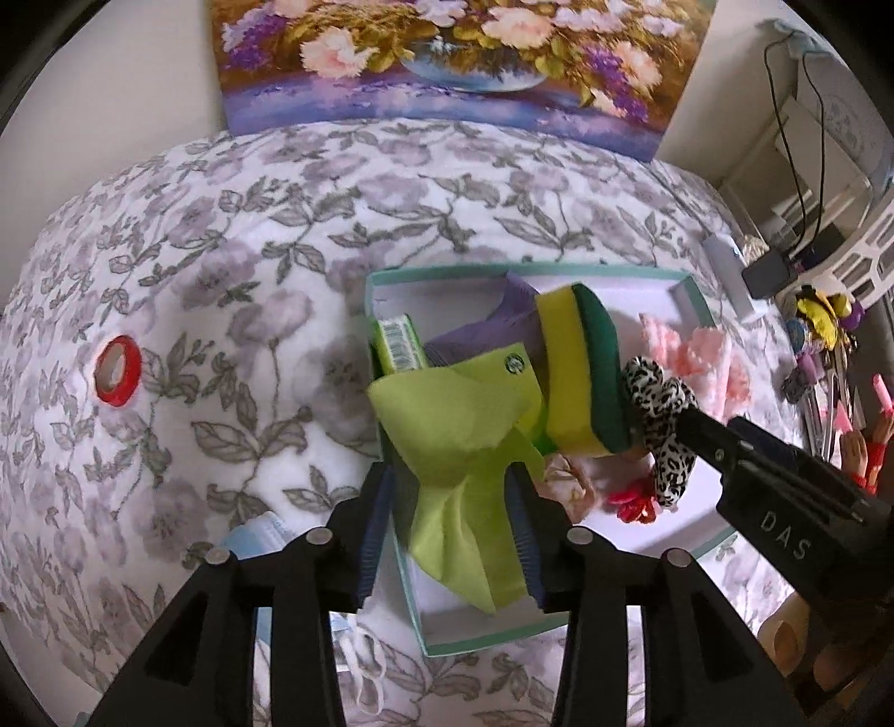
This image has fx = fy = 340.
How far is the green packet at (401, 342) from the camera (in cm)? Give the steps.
Actual size ≈ 2.3 cm
Opposite edges: (376, 350), (418, 338)
Size in pixels = sqrt((418 - 376)^2 + (350 - 338)^2) = 44 px
Depth = focal length * actual size / size in pixels = 340 * 2.3 / 44 = 17.8 cm
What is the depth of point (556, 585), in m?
0.067
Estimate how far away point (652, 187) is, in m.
0.350
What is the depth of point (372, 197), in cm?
26.1
